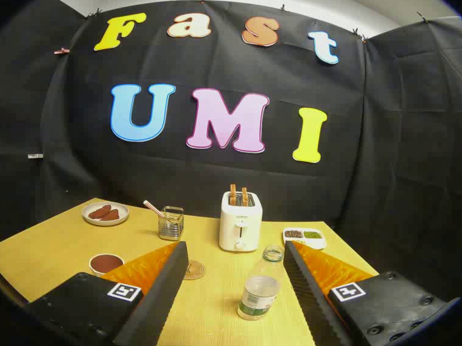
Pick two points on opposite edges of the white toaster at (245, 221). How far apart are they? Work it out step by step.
Actual size ≈ 11.4 cm
Opposite edges: (220, 220), (260, 223)
Size in the image = √((260 - 220)² + (223 - 220)²) = 40 px
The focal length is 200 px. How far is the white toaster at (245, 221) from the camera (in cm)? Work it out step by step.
Depth = focal length × actual size / size in the image = 200 × 11.4 / 40 = 57.0 cm
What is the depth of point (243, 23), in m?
0.817
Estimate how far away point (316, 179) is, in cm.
92.5
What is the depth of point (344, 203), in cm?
98.6
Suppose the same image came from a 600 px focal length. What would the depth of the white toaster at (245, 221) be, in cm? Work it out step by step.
Depth = focal length × actual size / size in the image = 600 × 11.4 / 40 = 171.0 cm
